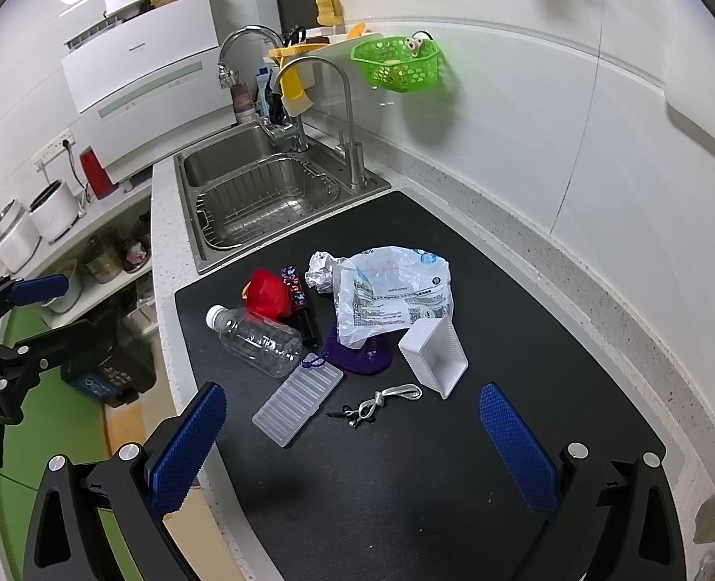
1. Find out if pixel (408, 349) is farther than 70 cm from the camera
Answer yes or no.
no
